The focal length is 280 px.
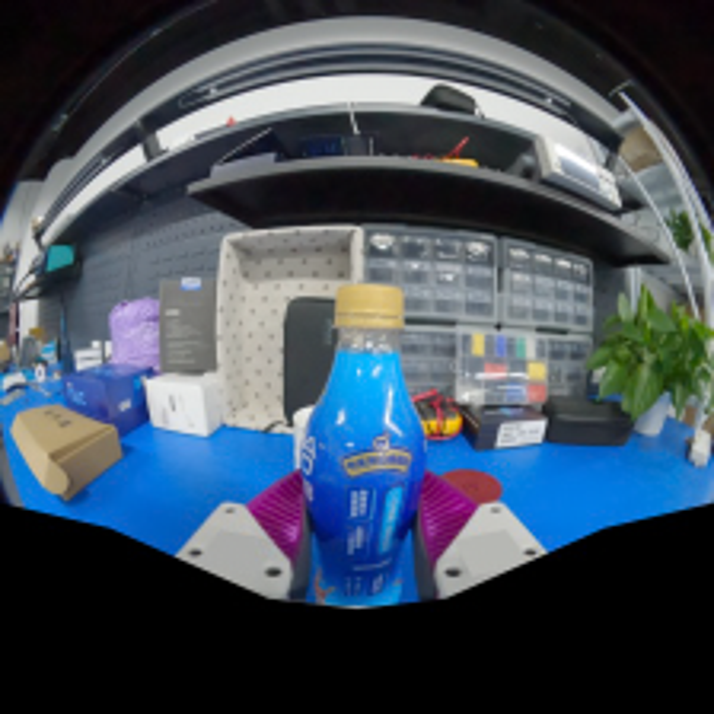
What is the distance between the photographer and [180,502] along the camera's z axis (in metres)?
0.242

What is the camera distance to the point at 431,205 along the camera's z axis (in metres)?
0.510

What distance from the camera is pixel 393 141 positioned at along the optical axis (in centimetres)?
55.1

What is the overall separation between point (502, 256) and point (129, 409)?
0.784m

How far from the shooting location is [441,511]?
9.6 cm

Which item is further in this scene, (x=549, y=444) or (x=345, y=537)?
(x=549, y=444)

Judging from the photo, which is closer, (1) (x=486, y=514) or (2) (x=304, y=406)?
(1) (x=486, y=514)

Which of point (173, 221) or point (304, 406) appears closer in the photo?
point (304, 406)

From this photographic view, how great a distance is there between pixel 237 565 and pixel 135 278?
1075 millimetres

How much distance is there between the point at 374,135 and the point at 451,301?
41.0 centimetres

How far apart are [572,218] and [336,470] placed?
62.0 cm

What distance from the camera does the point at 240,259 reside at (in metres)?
0.484

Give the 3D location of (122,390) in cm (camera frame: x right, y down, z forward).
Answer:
(-42.4, 6.3, 35.7)

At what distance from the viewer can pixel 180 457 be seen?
0.337 m

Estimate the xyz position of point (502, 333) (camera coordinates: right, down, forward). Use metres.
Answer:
(0.268, -0.042, 0.472)

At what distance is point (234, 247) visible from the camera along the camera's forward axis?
1.482ft

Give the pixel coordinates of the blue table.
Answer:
(591, 486)

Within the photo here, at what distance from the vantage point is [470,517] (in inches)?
3.36

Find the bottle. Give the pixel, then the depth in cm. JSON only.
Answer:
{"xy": [368, 463], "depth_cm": 9.3}
